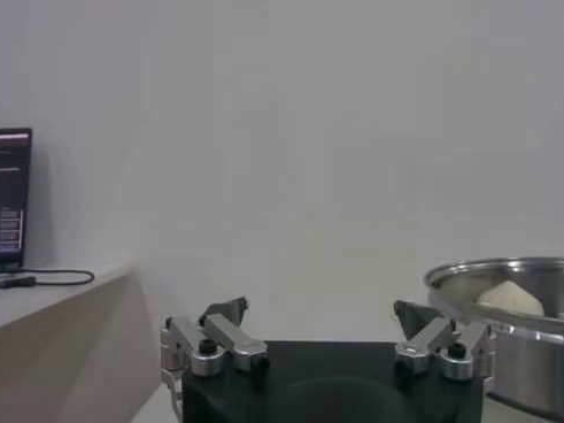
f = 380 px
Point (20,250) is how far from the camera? 691 millimeters
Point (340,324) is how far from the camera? 683 millimeters
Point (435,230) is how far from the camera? 651 millimeters
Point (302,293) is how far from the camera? 687 millimeters
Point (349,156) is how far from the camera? 663 millimeters
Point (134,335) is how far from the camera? 732 millimeters
